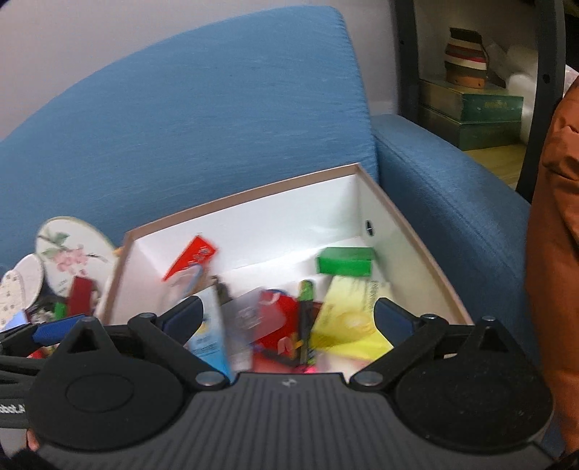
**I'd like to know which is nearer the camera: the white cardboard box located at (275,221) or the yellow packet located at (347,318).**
the yellow packet

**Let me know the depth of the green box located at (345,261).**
30.0 cm

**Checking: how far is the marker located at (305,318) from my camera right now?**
22.9 cm

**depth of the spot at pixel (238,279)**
33.9 cm

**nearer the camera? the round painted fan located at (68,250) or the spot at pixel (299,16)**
the spot at pixel (299,16)

